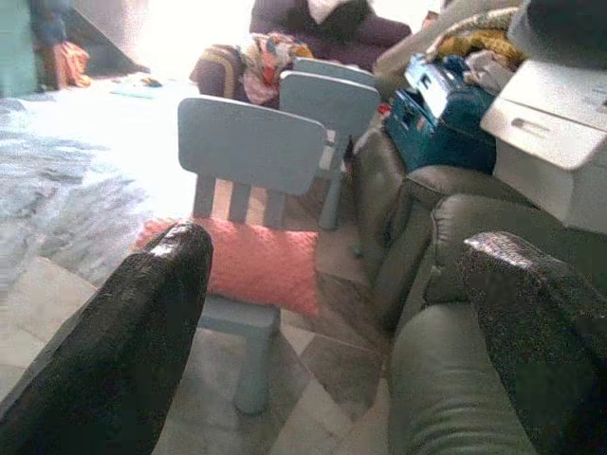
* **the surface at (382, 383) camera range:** 1.086m.
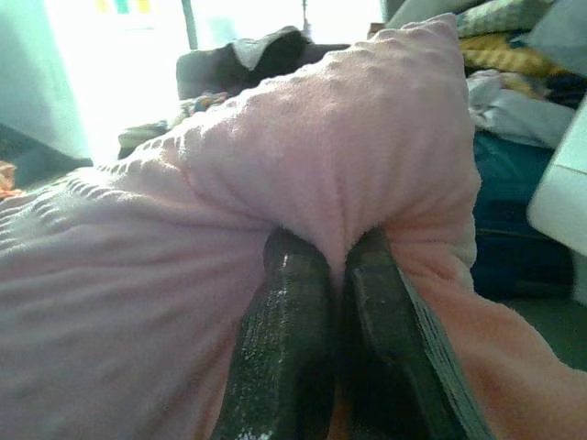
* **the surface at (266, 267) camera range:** 0.076m.
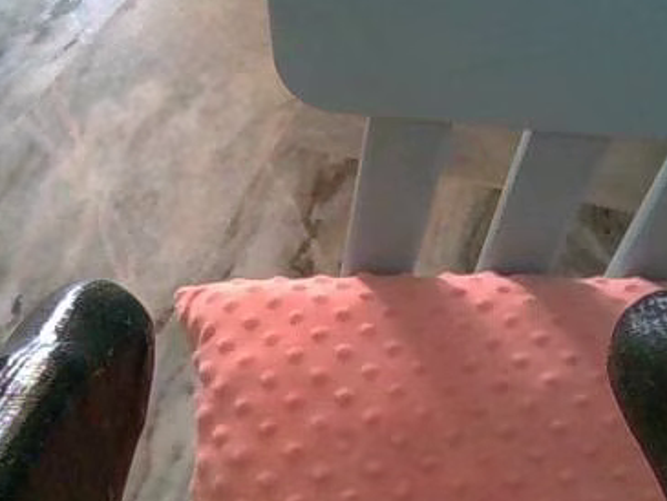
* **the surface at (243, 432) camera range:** 0.398m.
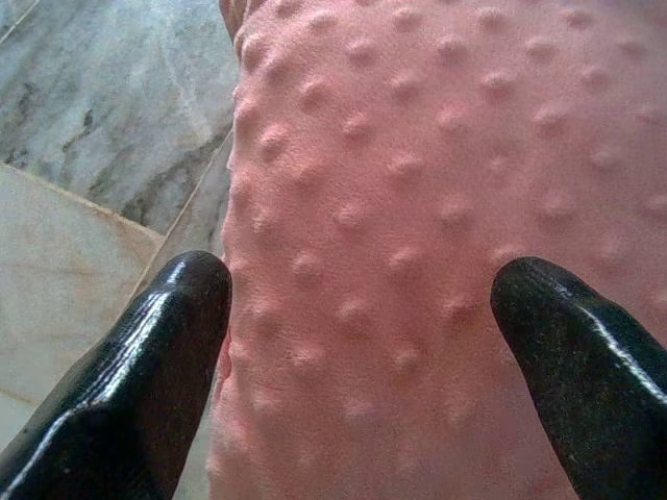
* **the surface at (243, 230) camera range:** 0.125m.
